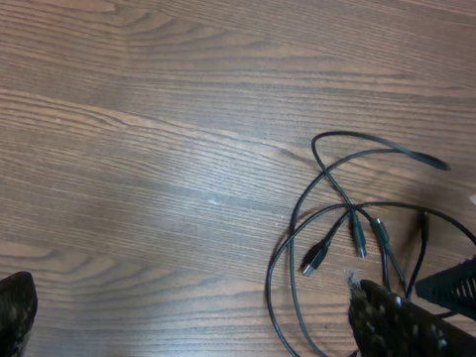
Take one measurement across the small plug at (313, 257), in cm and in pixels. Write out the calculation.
Actual size ≈ 4.5 cm
Edge pixels: (303, 272), (326, 241)
Apparent size = √((326 - 303)² + (272 - 241)²) = 39 px
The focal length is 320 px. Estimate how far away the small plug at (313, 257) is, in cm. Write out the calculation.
Distance = focal length · actual size / apparent size = 320 · 4.5 / 39 = 36.9 cm
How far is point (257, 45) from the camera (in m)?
0.383
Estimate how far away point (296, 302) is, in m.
0.361
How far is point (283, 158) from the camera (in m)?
0.377
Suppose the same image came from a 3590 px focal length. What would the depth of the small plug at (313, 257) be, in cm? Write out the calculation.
Distance = focal length · actual size / apparent size = 3590 · 4.5 / 39 = 414.2 cm
